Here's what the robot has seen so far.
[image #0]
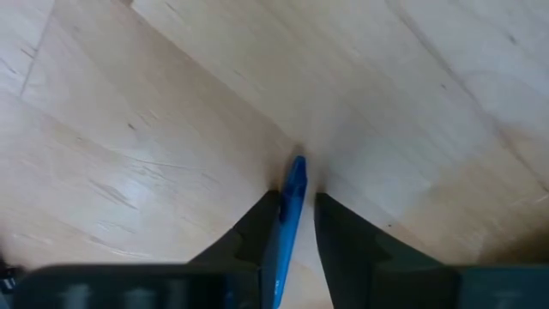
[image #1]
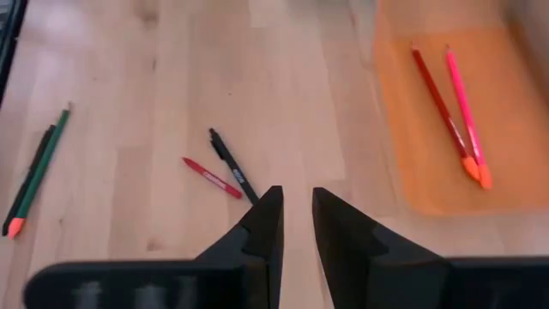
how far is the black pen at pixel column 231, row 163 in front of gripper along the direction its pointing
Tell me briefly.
20.9 cm from the fingertips.
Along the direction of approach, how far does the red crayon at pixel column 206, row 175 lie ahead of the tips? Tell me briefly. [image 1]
20.5 cm or so.
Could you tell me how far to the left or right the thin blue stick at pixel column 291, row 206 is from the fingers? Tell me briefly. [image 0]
My estimate is 0.4 cm to the left.
